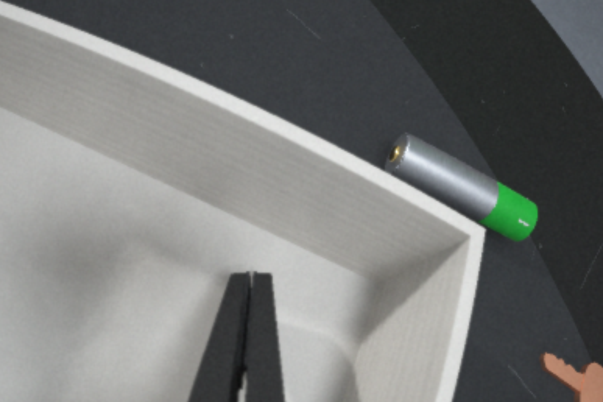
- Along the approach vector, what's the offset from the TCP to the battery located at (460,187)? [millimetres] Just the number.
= 44
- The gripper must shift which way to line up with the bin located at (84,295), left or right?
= left
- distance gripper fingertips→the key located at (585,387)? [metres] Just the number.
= 0.157
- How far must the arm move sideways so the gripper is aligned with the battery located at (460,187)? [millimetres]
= right 74
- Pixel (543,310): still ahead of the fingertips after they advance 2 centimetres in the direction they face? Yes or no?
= Yes
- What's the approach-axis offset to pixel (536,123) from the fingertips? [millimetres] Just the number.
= 116
